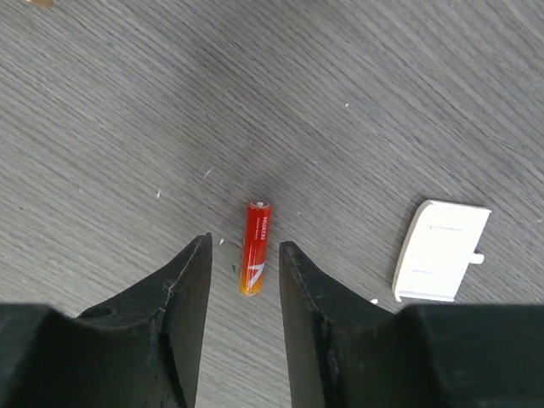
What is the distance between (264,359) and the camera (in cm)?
19.0

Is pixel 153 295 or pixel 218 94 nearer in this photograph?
pixel 153 295

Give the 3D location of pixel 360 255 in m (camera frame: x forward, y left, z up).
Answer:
(0.173, -0.041, -0.024)

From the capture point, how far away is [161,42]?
13.4cm

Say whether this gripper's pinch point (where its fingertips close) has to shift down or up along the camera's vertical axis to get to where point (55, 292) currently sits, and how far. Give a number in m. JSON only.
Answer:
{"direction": "down", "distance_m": 0.025}

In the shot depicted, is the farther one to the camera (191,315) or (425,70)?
(425,70)

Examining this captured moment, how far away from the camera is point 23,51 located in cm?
13.1

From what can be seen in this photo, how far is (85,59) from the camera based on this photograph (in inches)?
5.28

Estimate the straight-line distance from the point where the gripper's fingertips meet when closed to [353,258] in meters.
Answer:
0.056

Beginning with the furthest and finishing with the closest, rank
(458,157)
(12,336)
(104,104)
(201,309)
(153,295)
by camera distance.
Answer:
(458,157), (104,104), (201,309), (153,295), (12,336)

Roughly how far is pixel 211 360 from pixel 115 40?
0.508 feet

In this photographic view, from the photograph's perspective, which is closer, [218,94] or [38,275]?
[218,94]

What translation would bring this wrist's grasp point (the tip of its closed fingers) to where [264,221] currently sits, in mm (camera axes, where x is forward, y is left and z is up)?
(6, -8, 10)

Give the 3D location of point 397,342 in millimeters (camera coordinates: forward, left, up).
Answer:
(38, -13, -14)

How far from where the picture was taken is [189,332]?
3.59 inches

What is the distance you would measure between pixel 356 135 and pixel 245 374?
0.440ft

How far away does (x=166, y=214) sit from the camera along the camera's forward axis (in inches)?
6.23

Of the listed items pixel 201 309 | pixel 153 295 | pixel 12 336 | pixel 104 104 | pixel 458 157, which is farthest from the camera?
pixel 458 157

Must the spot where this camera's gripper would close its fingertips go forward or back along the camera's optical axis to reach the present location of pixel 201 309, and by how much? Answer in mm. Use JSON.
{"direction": "back", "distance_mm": 32}

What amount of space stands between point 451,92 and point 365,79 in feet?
0.118

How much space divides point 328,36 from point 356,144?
0.142 ft

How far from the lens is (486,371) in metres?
0.032

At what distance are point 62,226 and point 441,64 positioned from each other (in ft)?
0.561

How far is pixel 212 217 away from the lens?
161 mm

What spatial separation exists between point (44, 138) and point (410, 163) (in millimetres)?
152

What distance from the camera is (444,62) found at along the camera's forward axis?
146 millimetres

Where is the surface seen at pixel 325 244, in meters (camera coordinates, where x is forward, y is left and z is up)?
(0.170, -0.024, -0.018)
